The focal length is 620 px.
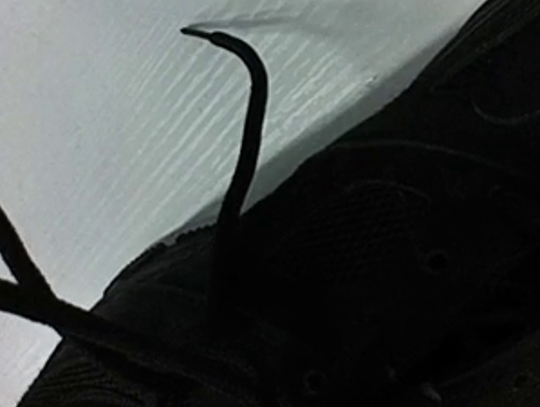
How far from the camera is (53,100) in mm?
236

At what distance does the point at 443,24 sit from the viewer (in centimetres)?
16.5

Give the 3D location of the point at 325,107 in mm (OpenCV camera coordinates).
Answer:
(17, -29, 188)

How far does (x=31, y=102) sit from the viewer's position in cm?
24.2

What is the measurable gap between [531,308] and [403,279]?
23 mm

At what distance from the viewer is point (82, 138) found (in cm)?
23.4

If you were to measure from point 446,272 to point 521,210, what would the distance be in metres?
0.016

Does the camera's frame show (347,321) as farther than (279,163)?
No

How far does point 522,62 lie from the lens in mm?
105

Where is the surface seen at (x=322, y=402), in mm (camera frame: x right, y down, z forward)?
(9, 35, 107)

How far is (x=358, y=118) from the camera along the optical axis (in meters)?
0.184

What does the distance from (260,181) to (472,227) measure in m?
0.110

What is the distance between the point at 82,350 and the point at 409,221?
8.3 centimetres

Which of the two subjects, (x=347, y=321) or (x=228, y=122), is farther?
(x=228, y=122)

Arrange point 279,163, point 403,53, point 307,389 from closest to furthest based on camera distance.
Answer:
point 307,389 < point 403,53 < point 279,163

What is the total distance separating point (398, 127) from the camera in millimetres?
117

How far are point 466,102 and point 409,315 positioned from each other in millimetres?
40

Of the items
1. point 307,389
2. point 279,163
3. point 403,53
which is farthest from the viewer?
point 279,163

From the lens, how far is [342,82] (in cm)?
18.3

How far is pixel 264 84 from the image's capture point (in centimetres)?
19.4

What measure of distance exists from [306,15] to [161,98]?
61mm

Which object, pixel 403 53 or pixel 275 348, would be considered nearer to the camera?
pixel 275 348

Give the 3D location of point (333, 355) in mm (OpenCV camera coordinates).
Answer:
(11, 27, 108)
